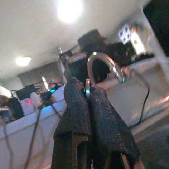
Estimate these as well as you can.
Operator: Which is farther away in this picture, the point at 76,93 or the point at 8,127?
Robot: The point at 8,127
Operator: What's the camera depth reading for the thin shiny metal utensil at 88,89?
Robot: 9.3 cm
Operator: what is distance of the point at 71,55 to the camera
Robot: 75.8 cm
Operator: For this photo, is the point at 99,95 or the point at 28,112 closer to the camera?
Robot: The point at 99,95
